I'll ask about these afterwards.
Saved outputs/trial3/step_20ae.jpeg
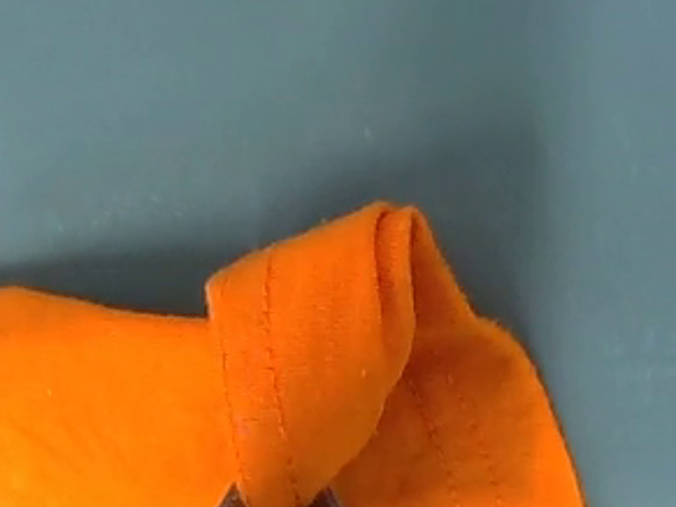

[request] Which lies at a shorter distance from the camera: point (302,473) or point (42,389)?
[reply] That would be point (302,473).
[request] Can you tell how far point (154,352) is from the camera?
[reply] Maybe 5.8 inches.
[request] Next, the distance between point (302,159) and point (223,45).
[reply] Approximately 0.8 inches.
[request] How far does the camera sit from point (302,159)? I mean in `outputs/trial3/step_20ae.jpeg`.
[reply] About 5.4 inches from the camera.
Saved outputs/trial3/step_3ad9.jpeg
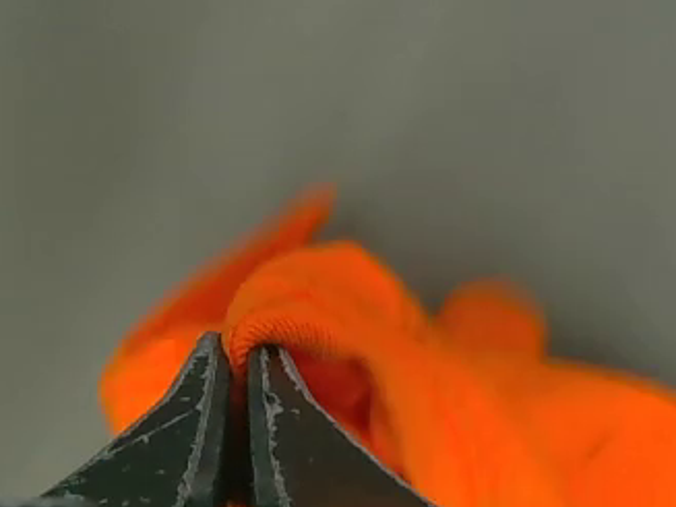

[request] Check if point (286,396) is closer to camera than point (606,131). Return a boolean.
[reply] true
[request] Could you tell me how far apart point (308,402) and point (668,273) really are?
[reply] My estimate is 12.5 inches.
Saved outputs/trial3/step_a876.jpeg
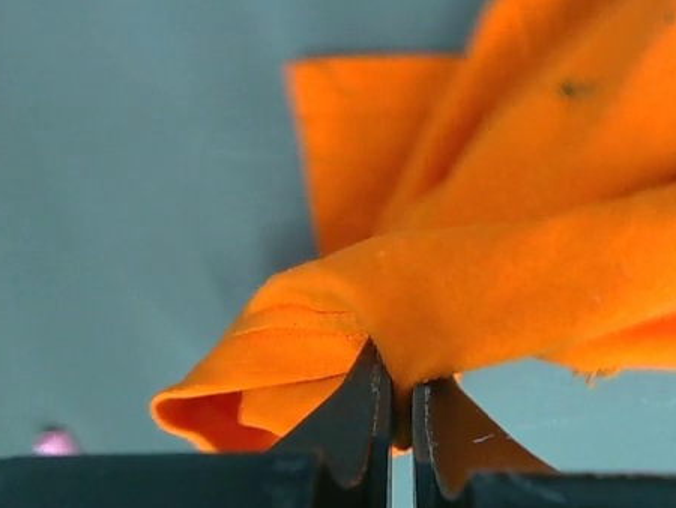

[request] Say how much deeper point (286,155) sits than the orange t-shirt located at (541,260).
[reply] Roughly 3.7 inches farther from the camera.
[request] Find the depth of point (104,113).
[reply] Approximately 9.1 inches.
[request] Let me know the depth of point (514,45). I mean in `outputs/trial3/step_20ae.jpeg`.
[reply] Depth: 4.9 inches.
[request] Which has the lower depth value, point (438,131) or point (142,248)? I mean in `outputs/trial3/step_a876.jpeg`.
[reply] Closer: point (438,131)
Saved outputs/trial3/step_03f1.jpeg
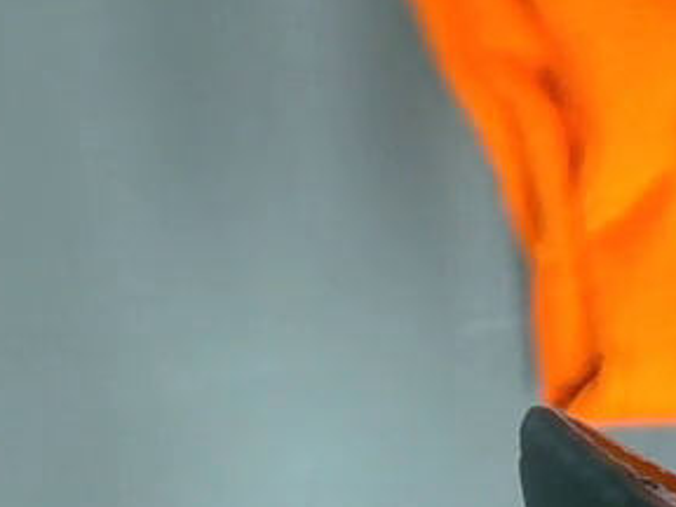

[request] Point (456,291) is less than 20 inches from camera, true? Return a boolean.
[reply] true
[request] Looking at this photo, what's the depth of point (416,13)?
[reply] 8.5 inches.
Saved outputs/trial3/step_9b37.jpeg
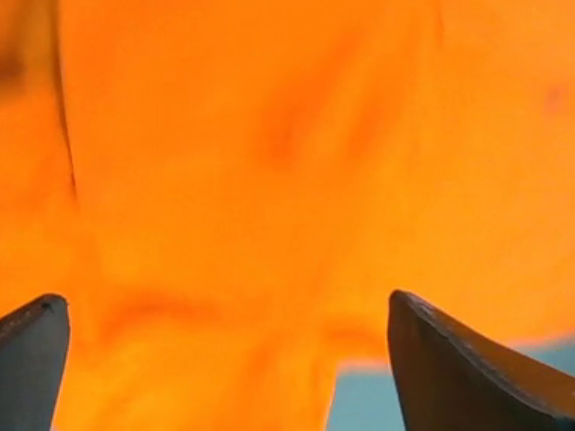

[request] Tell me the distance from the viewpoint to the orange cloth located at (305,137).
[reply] The camera is 11.1 inches from the orange cloth located at (305,137).
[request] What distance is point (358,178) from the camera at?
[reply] It's roughly 12.3 inches from the lens.
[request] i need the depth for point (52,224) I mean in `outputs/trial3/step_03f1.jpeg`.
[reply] Roughly 9.0 inches.
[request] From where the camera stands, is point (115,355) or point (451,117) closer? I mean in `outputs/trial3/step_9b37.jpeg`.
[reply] Point (115,355), I think.
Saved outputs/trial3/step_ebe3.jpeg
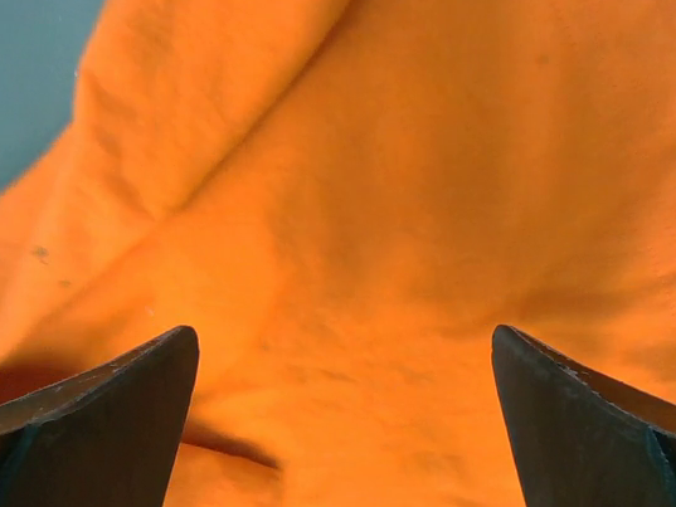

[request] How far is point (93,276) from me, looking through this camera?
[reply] Depth: 8.1 inches.
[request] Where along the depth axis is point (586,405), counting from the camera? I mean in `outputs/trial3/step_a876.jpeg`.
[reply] It's about 9.7 inches away.
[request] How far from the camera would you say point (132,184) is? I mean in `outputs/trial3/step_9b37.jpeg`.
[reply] The camera is 9.6 inches from point (132,184).
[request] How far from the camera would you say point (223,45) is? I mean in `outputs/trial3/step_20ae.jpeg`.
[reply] Approximately 5.3 inches.
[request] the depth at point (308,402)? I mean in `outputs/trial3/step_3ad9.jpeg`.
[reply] I'd say 4.3 inches.
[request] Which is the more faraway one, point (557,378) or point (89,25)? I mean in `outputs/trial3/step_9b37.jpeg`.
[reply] It would be point (89,25).
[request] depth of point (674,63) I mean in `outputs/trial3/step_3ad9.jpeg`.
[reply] Looks like 15.3 inches.
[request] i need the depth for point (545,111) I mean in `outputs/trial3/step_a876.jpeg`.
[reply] That's 6.7 inches.
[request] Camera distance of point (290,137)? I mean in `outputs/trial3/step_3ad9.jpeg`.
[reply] It's roughly 14.7 inches from the lens.
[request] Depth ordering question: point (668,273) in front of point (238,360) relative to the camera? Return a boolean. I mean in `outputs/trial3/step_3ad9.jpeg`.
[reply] false
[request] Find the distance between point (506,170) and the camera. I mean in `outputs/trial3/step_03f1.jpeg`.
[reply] It's roughly 8.7 inches from the lens.
